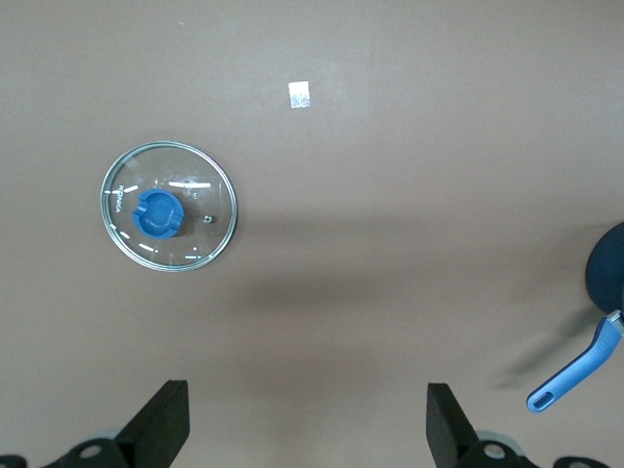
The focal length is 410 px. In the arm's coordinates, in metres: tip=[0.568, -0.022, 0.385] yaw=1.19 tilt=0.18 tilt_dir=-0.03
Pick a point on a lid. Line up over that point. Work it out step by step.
Lid: at (168, 205)
Spot straight below the gripper: (308, 207)
Gap right in the image ≈ -0.176 m
Gap up in the image ≈ 0.014 m
Image right, in the arm's axes = (cos(yaw), sin(yaw)) = (cos(1.19), sin(1.19)) = (0.372, 0.928)
Image up, in the arm's axes = (-sin(yaw), cos(yaw)) = (-0.928, 0.372)
Move = gap right × image right + gap up × image up = -0.176 × (0.372, 0.928) + 0.014 × (-0.928, 0.372) = (-0.078, -0.158) m
Target = tip + move = (0.568, -0.022) + (-0.078, -0.158) = (0.490, -0.180) m
Distance to move = √((-0.078)² + (-0.158)²) = 0.176 m
Lined up before moving (within 0.02 m)? 0.176 ≥ 0.02, so no
